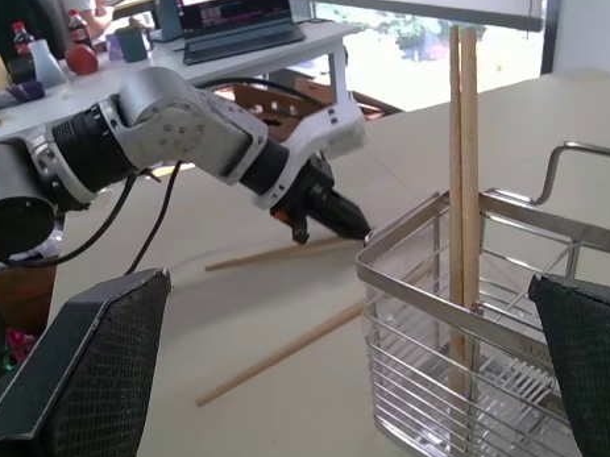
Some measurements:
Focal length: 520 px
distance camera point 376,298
Approx. 25.9 centimeters.

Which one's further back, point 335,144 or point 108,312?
Point 335,144.

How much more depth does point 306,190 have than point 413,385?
Approx. 16.7 centimeters.

